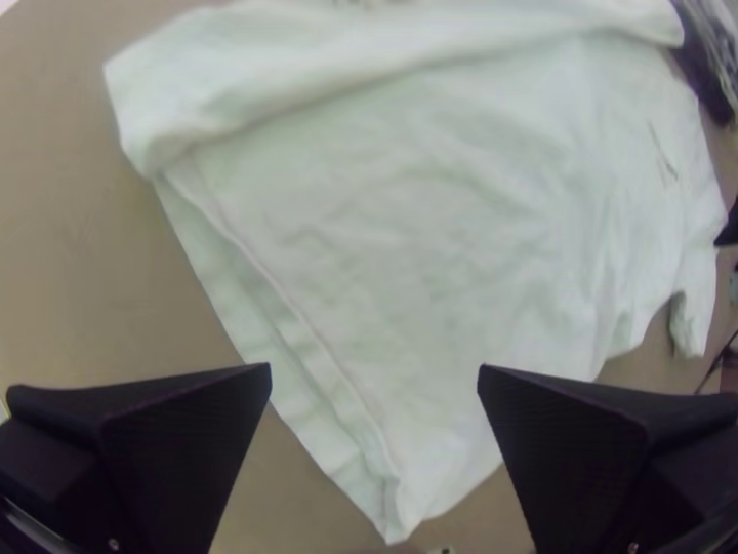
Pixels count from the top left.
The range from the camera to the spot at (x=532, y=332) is 247 mm.
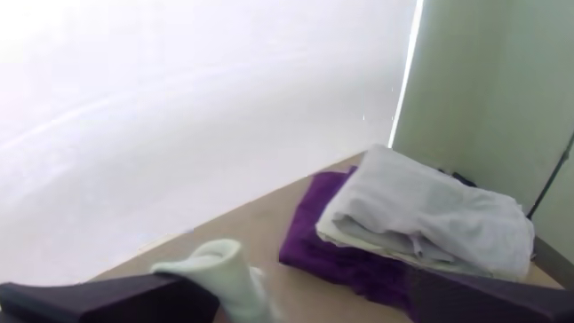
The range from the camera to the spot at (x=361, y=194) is 386 mm.
